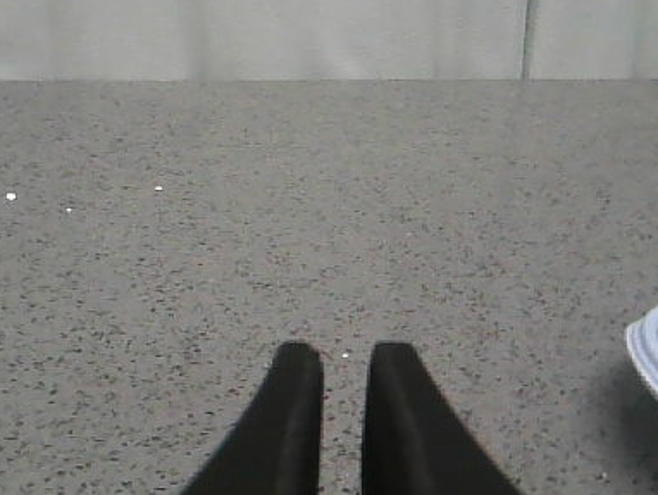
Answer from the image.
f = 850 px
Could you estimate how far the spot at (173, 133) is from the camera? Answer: 512 mm.
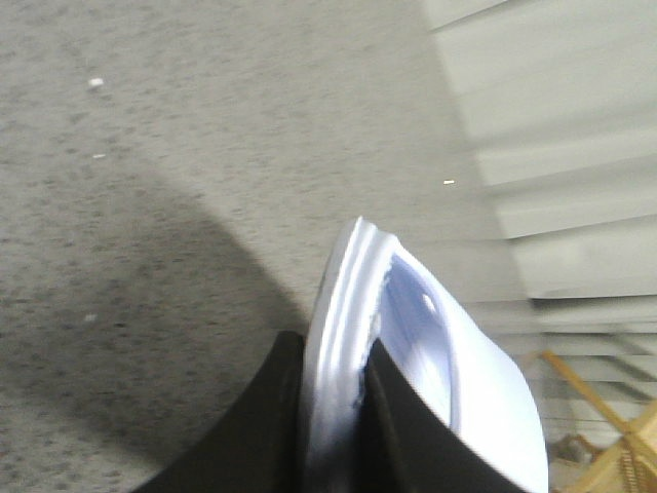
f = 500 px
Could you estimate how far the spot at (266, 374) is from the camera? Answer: 91 mm.
